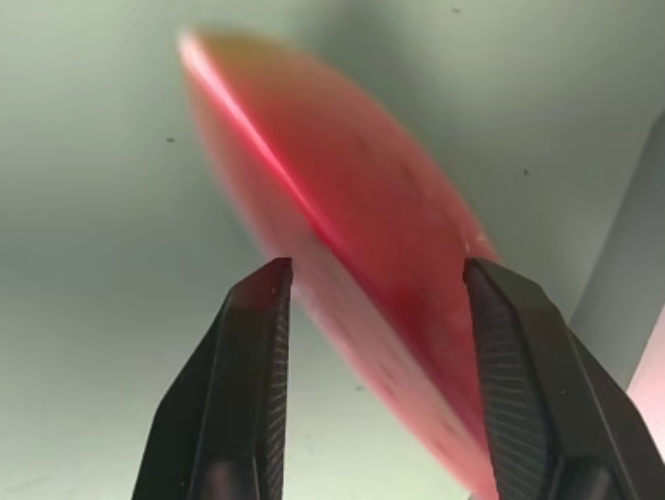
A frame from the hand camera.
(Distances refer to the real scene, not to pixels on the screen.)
Work out how far point (112, 371) is from point (500, 177). Tell me briefly.
Measured in 3D, the distance from point (112, 371) to point (500, 177) is 11.9cm.
point (112, 371) vs point (246, 461), which is further away
Answer in a sentence.
In this photo, of point (112, 371) and point (246, 461), the more distant one is point (112, 371).
Point (119, 167) — depth? Tell me briefly.
Point (119, 167) sits 18.2cm from the camera.
Let me know the depth of point (652, 390). Tell me briefly.
The distance between the lens and point (652, 390) is 18.3cm.
how far is it point (246, 461) to point (640, 232)
Tell me briefly.
The straight-line distance between point (246, 461) and point (640, 232) is 13.7cm.
